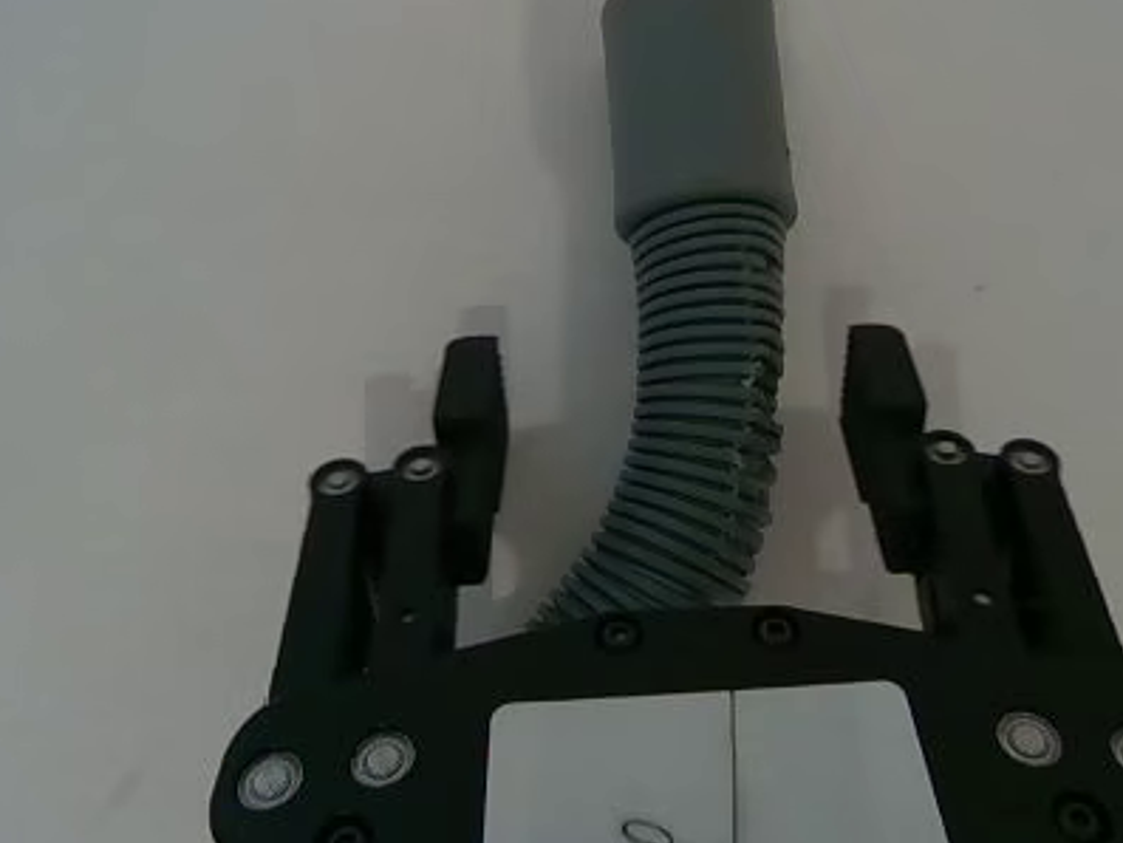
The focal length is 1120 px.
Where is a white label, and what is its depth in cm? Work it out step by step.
Location: (728, 785)
Endpoints: (487, 810), (937, 810)
Apparent size = 937 - 487 = 450 px
Real size ≈ 4.0 cm
Distance = focal length * real size / apparent size = 1120 * 4.0 / 450 = 10.0 cm
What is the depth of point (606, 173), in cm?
18.3
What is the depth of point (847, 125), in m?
0.184
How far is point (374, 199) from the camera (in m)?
0.180
